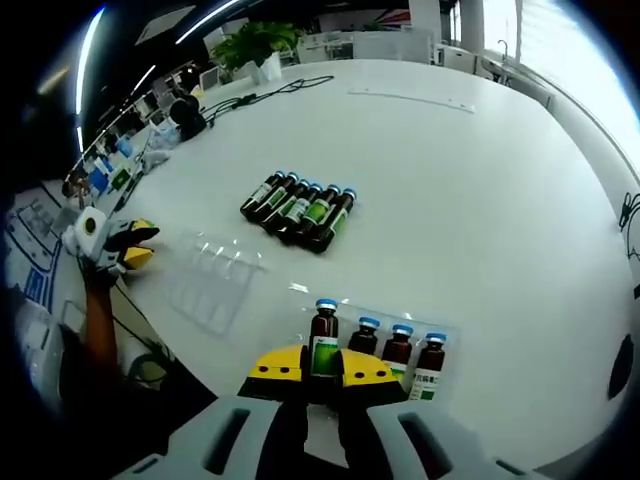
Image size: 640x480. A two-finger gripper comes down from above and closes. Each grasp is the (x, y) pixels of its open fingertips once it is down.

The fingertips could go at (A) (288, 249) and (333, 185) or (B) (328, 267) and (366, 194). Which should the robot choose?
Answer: A

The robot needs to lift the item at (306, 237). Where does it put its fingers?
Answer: [[256, 232], [305, 177]]

